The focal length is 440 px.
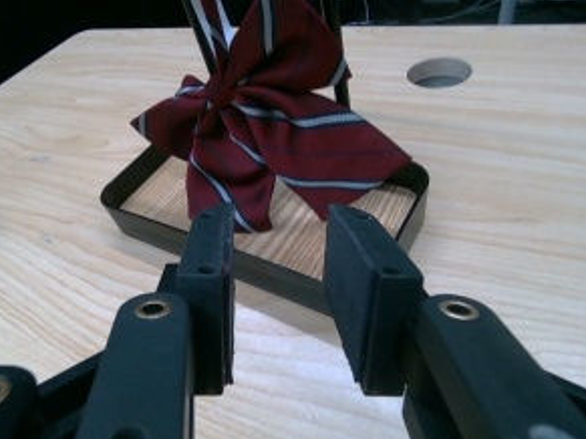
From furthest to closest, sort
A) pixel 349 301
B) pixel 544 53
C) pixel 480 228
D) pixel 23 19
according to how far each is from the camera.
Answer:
pixel 23 19 > pixel 544 53 > pixel 480 228 > pixel 349 301

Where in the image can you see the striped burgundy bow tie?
(272, 135)

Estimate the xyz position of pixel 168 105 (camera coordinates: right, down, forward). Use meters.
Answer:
(-0.069, -0.063, 0.237)

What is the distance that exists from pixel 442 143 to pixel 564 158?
2.77 inches

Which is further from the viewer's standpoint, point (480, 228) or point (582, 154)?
point (582, 154)

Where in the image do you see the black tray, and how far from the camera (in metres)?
[152,198], 0.309 metres

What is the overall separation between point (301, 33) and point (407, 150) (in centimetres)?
14.6

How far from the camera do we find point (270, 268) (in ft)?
0.74

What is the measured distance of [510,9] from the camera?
142.2 centimetres

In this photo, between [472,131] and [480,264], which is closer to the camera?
[480,264]

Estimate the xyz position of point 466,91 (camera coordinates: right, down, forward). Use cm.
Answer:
(13.1, -9.7, 35.1)

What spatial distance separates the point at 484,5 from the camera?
173.2 centimetres

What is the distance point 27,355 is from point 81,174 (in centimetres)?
17.7

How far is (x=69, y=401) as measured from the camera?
0.06 m

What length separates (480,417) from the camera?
55 millimetres

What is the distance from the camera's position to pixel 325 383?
0.20 m

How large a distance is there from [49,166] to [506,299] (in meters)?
0.38

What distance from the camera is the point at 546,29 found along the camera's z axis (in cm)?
39.4

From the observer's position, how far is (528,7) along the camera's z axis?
5.757 ft
